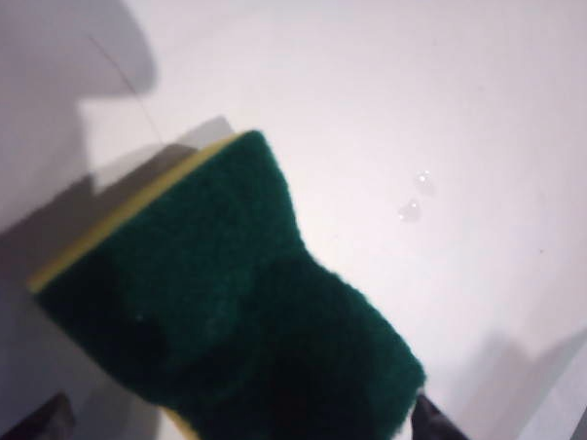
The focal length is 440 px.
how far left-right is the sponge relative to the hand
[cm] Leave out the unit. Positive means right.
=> -1.3
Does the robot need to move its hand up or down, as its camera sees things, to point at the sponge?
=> up
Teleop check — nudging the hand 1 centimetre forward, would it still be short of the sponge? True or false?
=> True
